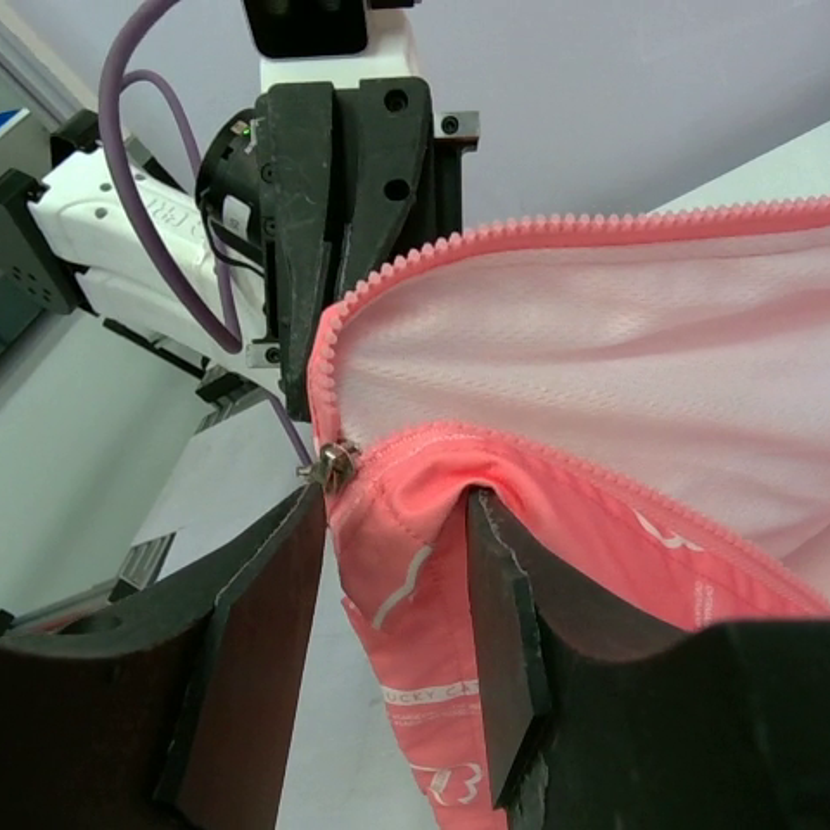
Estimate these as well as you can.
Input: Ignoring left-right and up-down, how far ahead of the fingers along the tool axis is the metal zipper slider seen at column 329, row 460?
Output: ~1.1 cm
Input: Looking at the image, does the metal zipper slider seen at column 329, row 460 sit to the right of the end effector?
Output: no
